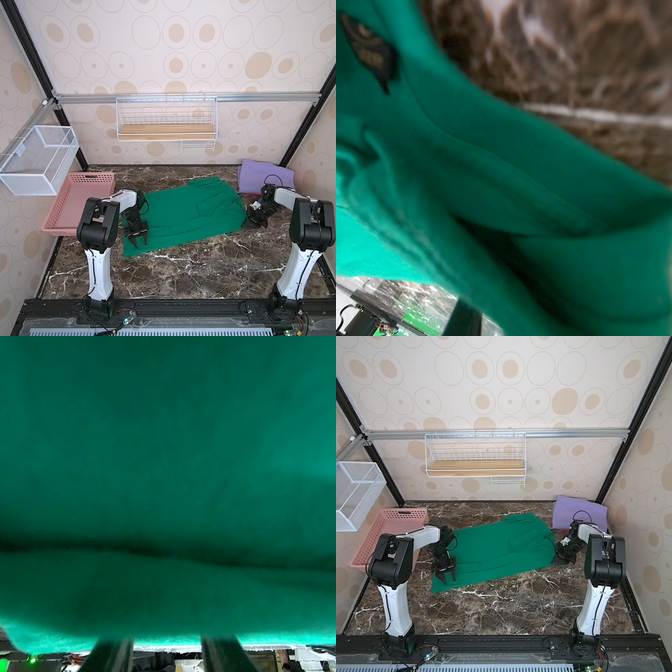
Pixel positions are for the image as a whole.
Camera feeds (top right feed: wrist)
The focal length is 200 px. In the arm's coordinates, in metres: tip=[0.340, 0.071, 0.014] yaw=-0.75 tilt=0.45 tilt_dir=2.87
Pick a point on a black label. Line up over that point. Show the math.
Black label: at (372, 51)
Spot straight below the gripper: (498, 272)
Error right in the picture ~ -0.038 m
Error up in the picture ~ 0.089 m
Picture right, in the arm's axes = (cos(yaw), sin(yaw)) = (cos(-0.75), sin(-0.75)) = (0.732, -0.682)
Picture up, in the arm's axes = (-sin(yaw), cos(yaw)) = (0.682, 0.732)
Move = error right * picture right + error up * picture up = -0.038 * (0.732, -0.682) + 0.089 * (0.682, 0.732) = (0.033, 0.091) m
New position = tip + move = (0.340, 0.071) + (0.033, 0.091) = (0.373, 0.162) m
Length of the move = sqrt(0.033**2 + 0.091**2) = 0.097 m
Already lined up (within 0.02 m)? 0.097 >= 0.02, so no
